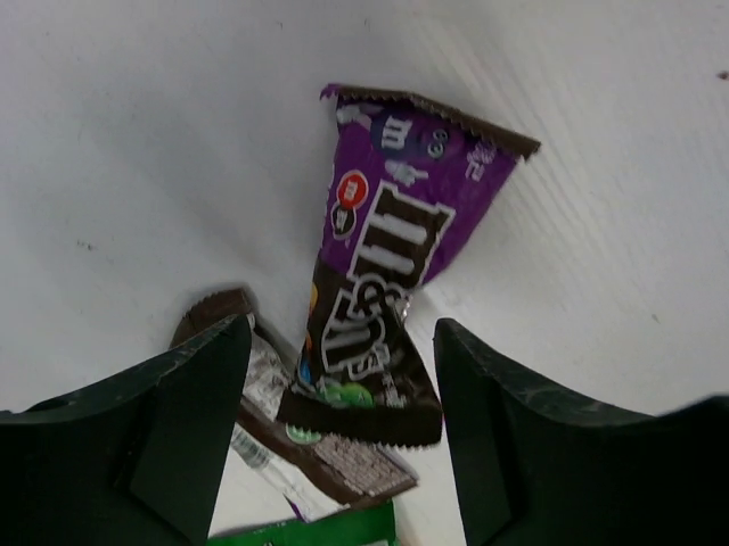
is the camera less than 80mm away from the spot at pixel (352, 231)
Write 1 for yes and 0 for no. 0
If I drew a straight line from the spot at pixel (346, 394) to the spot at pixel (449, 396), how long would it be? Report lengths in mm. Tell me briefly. Roughly 41mm in a straight line.
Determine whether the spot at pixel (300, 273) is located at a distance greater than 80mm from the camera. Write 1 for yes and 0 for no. 1
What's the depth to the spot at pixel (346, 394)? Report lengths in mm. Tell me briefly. Maybe 152mm.
